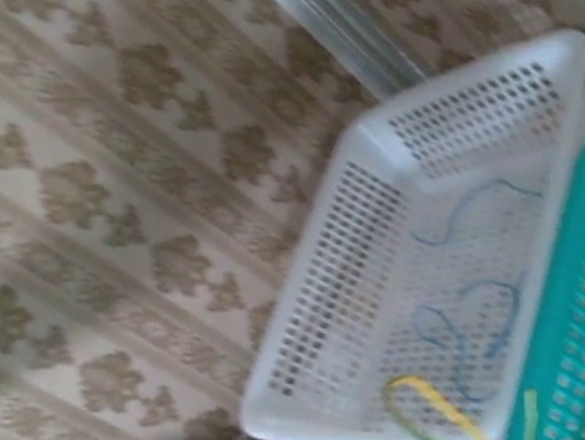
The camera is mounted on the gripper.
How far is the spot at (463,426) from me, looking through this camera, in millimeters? 420 mm
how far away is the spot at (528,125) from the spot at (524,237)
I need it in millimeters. 102 mm
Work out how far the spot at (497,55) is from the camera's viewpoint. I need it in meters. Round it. 0.61 m
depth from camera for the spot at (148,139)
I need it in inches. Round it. 28 in
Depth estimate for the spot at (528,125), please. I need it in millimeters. 639 mm
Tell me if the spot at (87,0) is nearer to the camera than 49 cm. no
